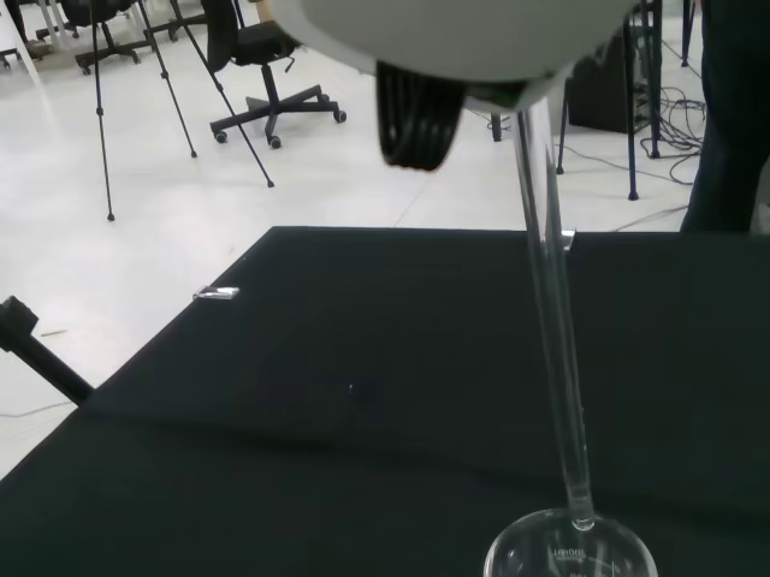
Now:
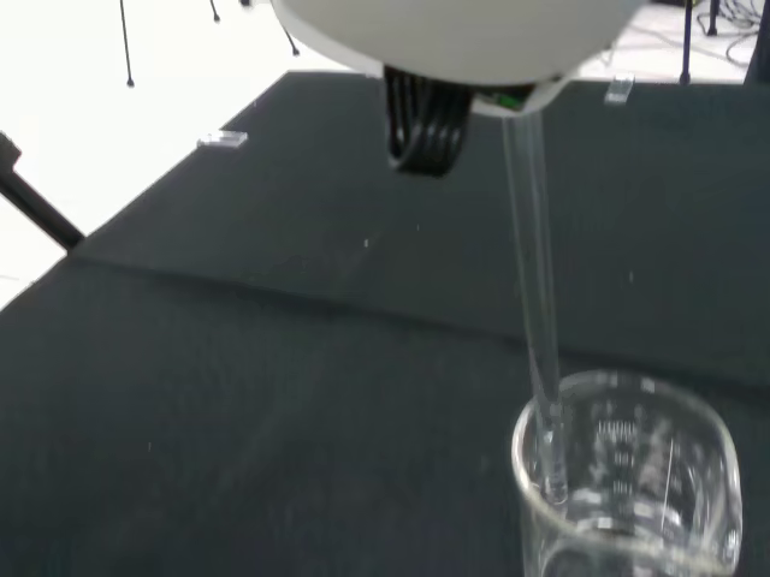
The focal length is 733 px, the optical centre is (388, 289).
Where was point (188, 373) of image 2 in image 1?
[196, 518]
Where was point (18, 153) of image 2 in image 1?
[35, 320]
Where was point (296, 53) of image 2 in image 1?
[271, 185]
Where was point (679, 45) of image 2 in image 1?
[624, 168]
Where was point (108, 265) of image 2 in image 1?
[117, 417]
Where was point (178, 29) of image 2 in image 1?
[157, 167]
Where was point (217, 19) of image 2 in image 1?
[194, 156]
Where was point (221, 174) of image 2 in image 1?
[217, 326]
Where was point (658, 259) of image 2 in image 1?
[606, 394]
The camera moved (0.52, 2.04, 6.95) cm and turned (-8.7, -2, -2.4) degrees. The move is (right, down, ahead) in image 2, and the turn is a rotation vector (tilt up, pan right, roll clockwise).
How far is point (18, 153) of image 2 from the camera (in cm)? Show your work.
In image 1: (35, 320)
Lens distortion: small
With the camera's turn undone = (35, 320) rotated by (8.7, 2, 2.4) degrees = (65, 195)
Parallax in x = 65 - 18 = 47 px
Pixels from centre = 65 - 388 = -323 px
Depth = (focal length * move right - pixels from centre * move ahead) / parallax = (733 * 0.52 - (-323) * 6.95) / 47 = (381.16 - (-2244.85)) / 47 = 2626.01 / 47 = 55.9 cm
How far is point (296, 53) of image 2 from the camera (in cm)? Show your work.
In image 1: (271, 185)
Lens distortion: small
With the camera's turn undone = (271, 185) rotated by (8.7, 2, 2.4) degrees = (301, 64)
Parallax in y = 64 - 53 = 11 px
Pixels from centre = 64 - 289 = -225 px
Depth = (focal length * move down - pixels from centre * move ahead) / parallax = (733 * 2.04 - (-225) * 6.95) / 11 = (1495.32 - (-1563.75)) / 11 = 3059.07 / 11 = 278.1 cm
